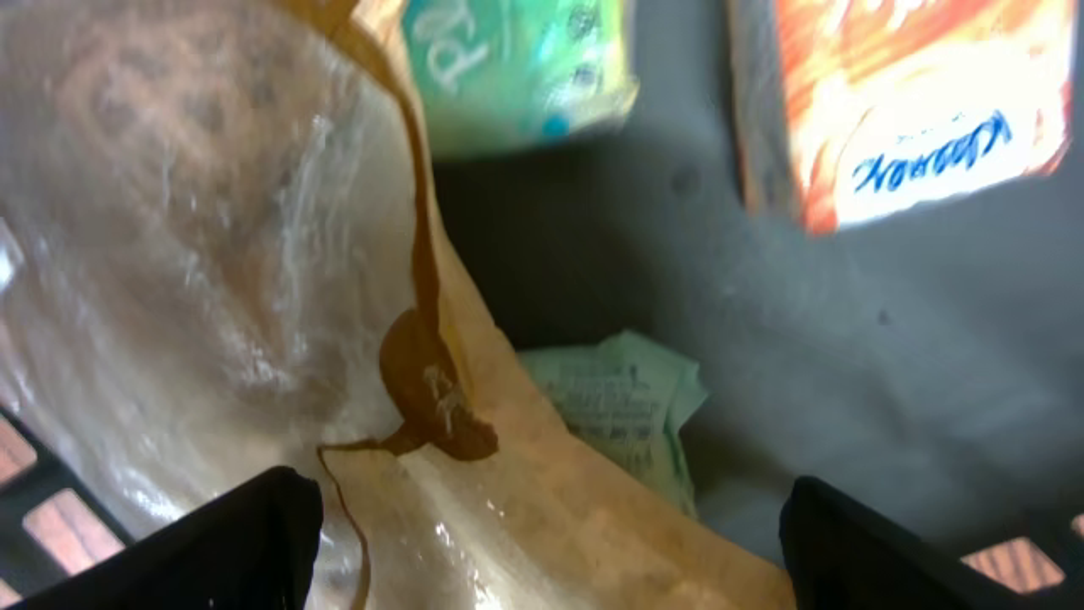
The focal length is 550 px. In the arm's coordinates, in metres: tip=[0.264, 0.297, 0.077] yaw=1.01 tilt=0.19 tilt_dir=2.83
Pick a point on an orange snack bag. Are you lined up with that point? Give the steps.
Orange snack bag: at (923, 83)
Where the gripper would land: (550, 376)
Offset right in the image ≈ 0.066 m
Offset up in the image ≈ 0.071 m
Image right, in the arm's axes = (cos(yaw), sin(yaw)) = (cos(1.01), sin(1.01)) = (0.532, 0.847)
Image up, in the arm's axes = (-sin(yaw), cos(yaw)) = (-0.847, 0.532)
Move = offset right × image right + offset up × image up = 0.066 × (0.532, 0.847) + 0.071 × (-0.847, 0.532) = (-0.025, 0.094) m
Target = tip + move = (0.264, 0.297) + (-0.025, 0.094) = (0.239, 0.391) m
Length of the move = √((-0.025)² + 0.094²) = 0.097 m
Lined up (within 0.02 m)? 0.097 ≥ 0.02, so no
